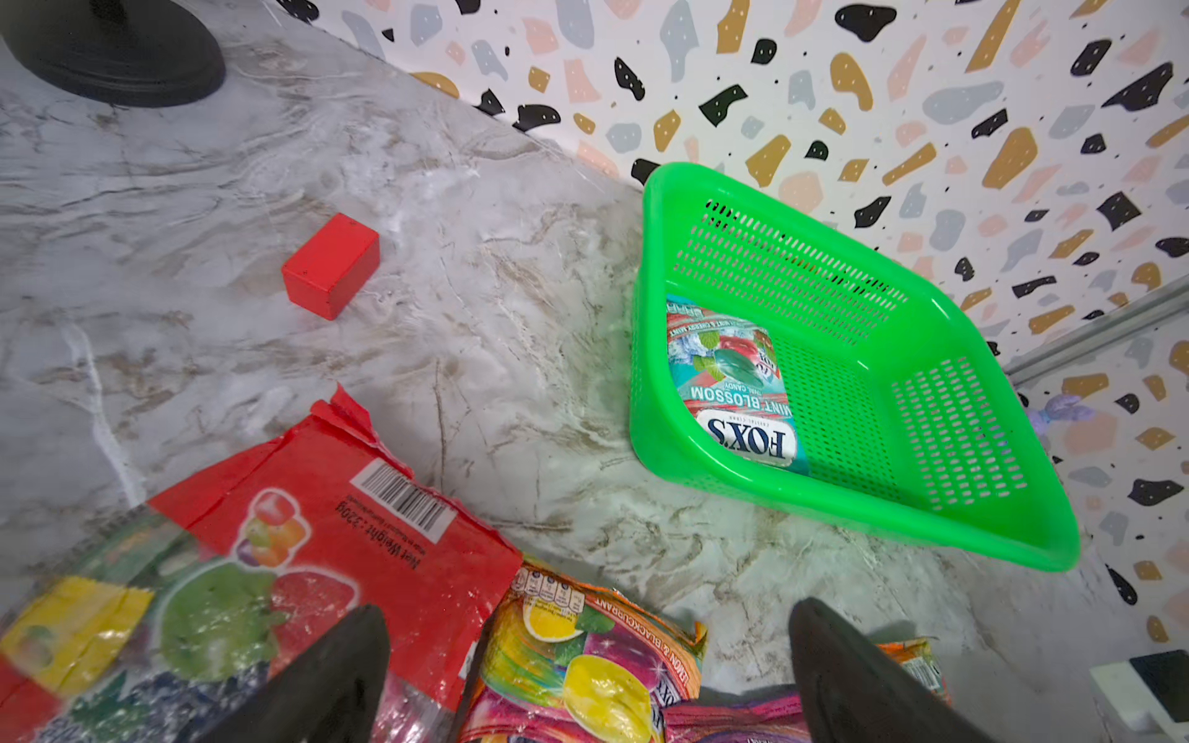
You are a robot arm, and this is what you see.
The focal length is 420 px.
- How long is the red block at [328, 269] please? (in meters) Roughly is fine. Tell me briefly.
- Estimated 0.06 meters.
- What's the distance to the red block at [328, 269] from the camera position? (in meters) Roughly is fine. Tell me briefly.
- About 0.25 meters.
